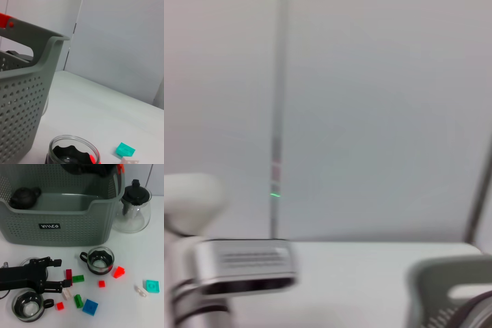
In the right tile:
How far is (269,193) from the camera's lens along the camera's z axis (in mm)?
739

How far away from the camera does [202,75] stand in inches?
24.58

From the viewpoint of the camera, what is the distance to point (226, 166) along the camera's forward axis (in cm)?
70.4

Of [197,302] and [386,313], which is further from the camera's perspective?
[386,313]

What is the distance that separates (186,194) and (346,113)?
326 mm

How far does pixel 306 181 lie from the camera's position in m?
0.733

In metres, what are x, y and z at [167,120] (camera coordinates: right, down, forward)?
(-0.250, -0.068, 0.658)

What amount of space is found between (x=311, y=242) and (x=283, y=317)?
18.2 centimetres

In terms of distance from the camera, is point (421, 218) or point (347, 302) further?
point (421, 218)

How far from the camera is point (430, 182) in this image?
75.9 cm

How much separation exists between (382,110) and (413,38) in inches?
4.75

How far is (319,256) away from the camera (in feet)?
2.425

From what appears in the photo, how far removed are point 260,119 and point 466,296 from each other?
395 mm

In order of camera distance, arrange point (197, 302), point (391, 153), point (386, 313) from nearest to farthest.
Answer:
point (197, 302), point (386, 313), point (391, 153)

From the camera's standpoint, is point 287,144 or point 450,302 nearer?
point 450,302

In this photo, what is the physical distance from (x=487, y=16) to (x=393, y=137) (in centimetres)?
23.1

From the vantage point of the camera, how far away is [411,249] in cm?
76.7

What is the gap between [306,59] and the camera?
24.56 inches

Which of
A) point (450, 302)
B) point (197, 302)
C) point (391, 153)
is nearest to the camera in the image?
point (197, 302)

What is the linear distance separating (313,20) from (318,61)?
2.31 inches

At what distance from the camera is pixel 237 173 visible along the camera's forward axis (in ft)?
2.338

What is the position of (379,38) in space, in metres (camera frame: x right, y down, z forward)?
(0.077, -0.188, 0.620)

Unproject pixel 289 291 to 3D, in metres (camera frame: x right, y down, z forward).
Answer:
(-0.061, 0.202, 0.655)
